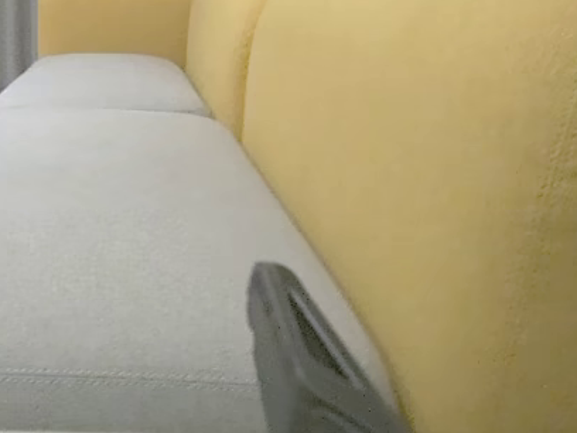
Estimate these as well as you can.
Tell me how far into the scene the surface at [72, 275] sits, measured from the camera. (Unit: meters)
0.632 meters from the camera.
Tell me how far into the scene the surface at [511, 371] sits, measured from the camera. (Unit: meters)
0.568 meters from the camera.
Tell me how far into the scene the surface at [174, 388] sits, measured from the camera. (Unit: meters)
0.545 meters from the camera.
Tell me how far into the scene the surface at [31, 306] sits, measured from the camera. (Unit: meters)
0.574 meters from the camera.
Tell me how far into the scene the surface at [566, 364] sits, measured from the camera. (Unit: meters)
0.559 meters from the camera.
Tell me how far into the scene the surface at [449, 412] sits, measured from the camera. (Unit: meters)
0.605 meters from the camera.
